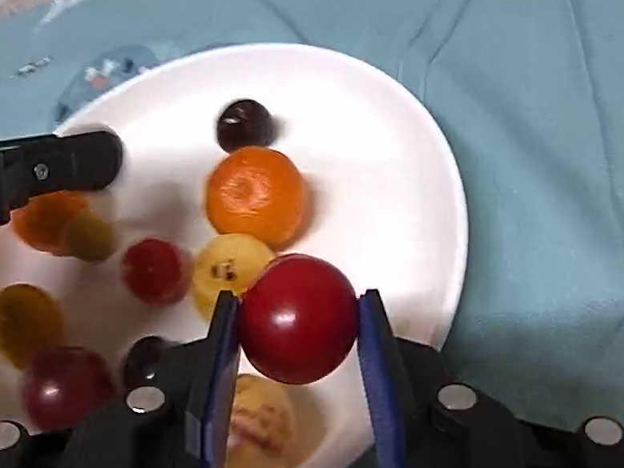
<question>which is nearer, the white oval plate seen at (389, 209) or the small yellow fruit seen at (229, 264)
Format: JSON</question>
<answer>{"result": "small yellow fruit"}</answer>
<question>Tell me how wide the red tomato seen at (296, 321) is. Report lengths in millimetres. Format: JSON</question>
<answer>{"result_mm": 28}</answer>
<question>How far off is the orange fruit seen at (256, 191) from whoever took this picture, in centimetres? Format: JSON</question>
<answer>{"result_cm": 20.0}</answer>
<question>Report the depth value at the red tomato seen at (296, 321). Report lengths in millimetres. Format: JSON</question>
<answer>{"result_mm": 109}</answer>
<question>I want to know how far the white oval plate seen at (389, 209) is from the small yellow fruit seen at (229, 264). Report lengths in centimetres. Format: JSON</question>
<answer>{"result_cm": 7.2}</answer>
